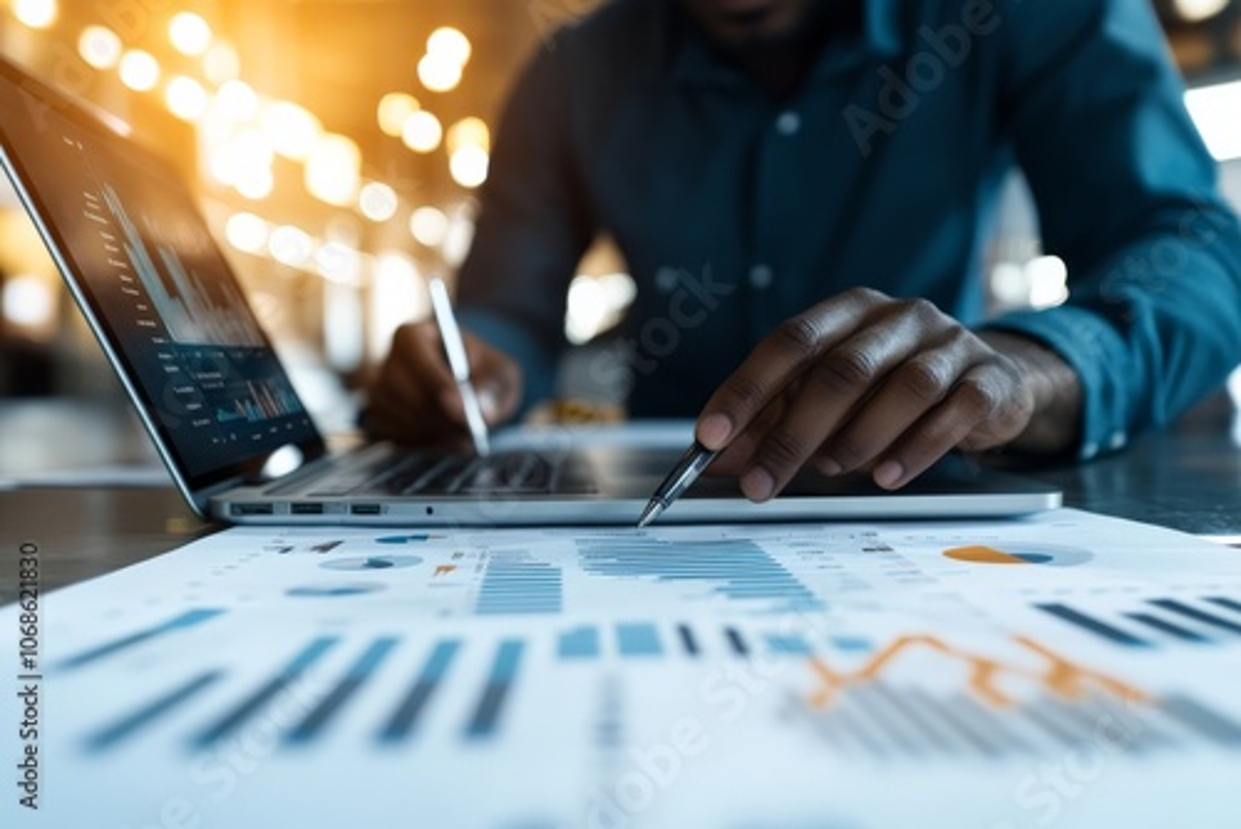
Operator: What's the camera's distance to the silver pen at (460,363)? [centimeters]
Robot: 115.4 centimeters
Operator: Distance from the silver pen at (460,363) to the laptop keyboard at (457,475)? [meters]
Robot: 0.248 meters
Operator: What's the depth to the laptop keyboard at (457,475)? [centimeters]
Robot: 91.8 centimeters
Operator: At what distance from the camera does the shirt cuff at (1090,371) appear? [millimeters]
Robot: 990 millimeters
